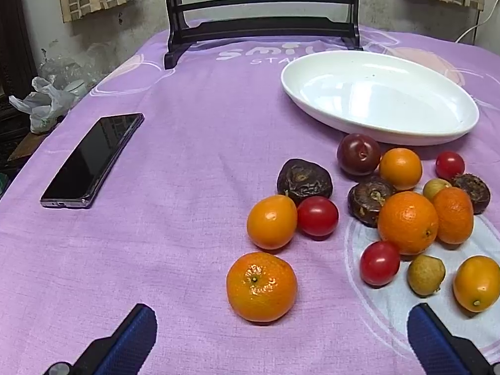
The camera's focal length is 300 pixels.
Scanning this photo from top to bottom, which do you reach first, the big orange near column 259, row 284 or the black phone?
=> the black phone
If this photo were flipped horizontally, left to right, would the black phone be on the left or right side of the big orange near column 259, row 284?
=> right
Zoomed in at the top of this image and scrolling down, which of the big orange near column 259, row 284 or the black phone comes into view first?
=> the black phone
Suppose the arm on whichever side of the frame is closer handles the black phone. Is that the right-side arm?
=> no
